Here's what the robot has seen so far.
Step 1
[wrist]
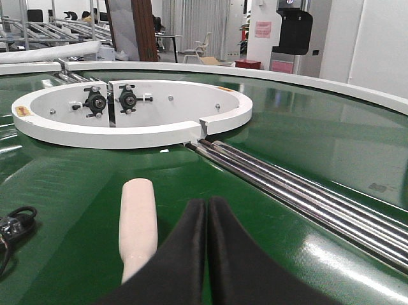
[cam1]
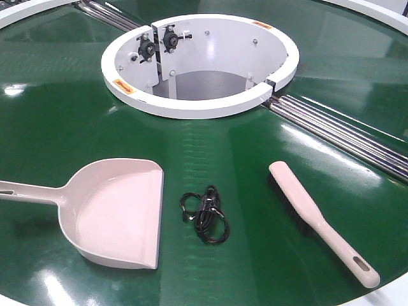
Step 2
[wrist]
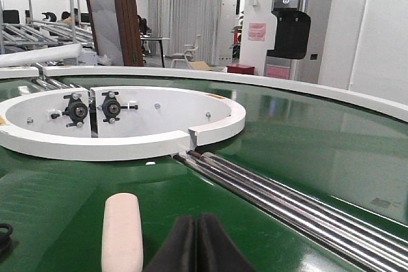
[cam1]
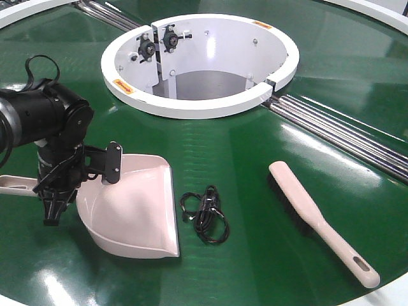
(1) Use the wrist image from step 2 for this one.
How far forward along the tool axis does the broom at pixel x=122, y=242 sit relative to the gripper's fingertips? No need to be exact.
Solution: About 17 centimetres, forward only.
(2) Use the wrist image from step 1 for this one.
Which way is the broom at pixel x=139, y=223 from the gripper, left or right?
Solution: Left for the broom at pixel x=139, y=223.
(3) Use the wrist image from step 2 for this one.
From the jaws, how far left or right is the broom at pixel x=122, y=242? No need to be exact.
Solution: Estimate: 7 centimetres to the left.
